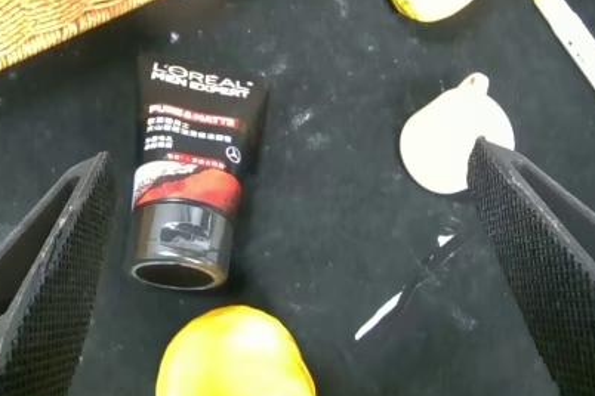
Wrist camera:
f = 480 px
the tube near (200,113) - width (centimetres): 5.1
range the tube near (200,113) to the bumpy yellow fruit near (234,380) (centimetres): 13.2
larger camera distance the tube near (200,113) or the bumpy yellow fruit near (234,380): tube
